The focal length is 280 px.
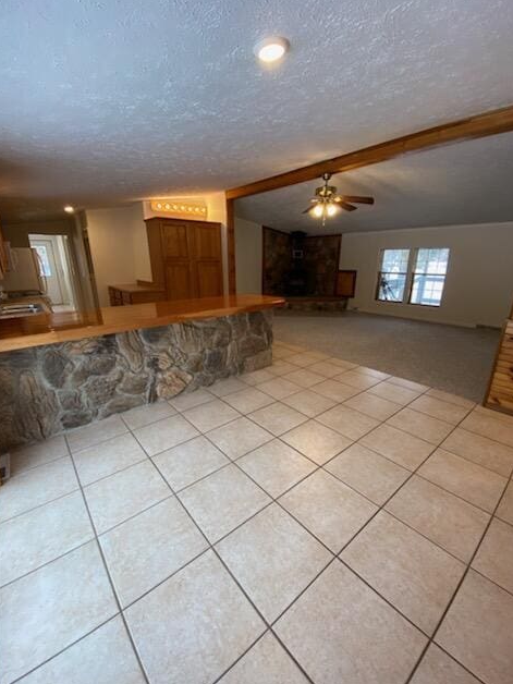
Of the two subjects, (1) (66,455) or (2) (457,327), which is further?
(2) (457,327)

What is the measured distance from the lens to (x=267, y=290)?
7741 mm

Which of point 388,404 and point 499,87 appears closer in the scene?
point 499,87

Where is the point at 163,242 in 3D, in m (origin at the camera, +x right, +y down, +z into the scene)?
(-1.50, -1.62, 4.50)

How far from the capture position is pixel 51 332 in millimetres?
1978

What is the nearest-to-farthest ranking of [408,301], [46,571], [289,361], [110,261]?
[46,571]
[289,361]
[110,261]
[408,301]

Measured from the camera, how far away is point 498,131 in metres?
2.01

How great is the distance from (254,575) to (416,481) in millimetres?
1160

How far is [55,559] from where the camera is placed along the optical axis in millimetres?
1310

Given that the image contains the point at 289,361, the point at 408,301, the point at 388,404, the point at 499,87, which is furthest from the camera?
the point at 408,301

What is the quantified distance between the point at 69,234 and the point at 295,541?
805cm

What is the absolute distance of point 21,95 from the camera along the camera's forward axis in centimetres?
138

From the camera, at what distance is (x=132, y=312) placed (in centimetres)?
263

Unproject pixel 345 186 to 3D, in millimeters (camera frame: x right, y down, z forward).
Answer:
(1404, -2442, 4385)

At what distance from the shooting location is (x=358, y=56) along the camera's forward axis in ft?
4.29

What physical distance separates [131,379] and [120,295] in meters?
2.79

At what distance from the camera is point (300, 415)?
2.50 meters

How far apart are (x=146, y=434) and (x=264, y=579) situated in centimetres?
141

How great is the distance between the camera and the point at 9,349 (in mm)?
1784

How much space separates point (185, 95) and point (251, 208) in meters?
4.50

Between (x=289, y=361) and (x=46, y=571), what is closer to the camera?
(x=46, y=571)

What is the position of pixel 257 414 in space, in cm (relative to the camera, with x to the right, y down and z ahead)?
(1, 66, 251)

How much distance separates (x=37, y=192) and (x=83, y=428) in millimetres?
3092
